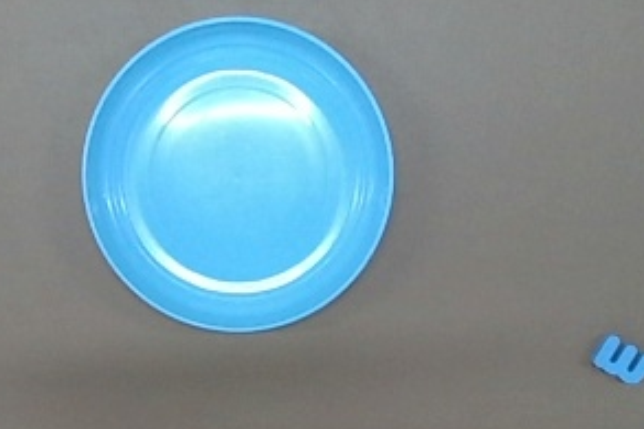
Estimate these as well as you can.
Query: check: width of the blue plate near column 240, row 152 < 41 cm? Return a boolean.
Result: True
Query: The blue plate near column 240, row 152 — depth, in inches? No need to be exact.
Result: 22 in from the camera.
